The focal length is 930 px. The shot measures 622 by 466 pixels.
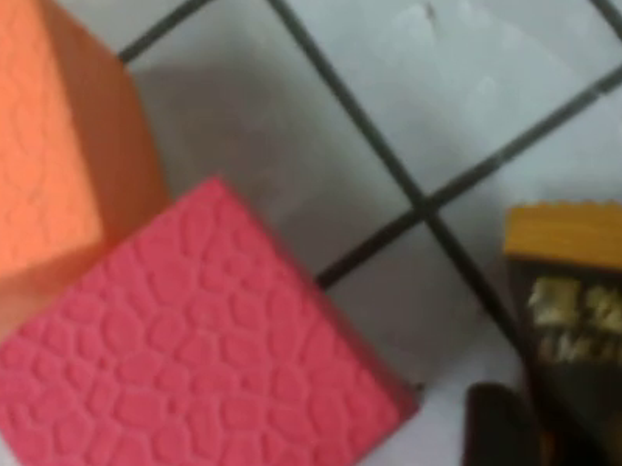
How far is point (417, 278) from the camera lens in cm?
13.2

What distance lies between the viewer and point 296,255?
13.5 centimetres

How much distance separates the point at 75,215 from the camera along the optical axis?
0.342 ft

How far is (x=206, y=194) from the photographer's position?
0.327 feet

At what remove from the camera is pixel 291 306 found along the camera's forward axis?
3.78 inches

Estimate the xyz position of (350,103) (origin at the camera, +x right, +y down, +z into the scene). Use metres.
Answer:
(0.006, -0.019, 0.138)

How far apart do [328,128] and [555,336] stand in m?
0.05

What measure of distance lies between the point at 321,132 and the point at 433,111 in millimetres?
17

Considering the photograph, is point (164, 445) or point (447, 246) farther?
point (447, 246)

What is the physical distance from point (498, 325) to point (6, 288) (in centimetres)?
6.4

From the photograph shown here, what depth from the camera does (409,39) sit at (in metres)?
0.14

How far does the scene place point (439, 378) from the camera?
0.13 m

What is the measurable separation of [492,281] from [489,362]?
0.01m

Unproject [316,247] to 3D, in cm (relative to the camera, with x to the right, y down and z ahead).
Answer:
(0.1, 0.2, 13.4)

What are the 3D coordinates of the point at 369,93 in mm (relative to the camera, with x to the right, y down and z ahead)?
(9, -21, 138)

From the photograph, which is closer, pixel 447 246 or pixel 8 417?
pixel 8 417

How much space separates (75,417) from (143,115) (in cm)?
5.7

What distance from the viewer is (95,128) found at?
0.374 feet

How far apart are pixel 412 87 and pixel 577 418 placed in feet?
0.17

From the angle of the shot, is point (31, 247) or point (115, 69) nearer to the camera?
point (31, 247)

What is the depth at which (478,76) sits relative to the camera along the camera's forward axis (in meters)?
0.14
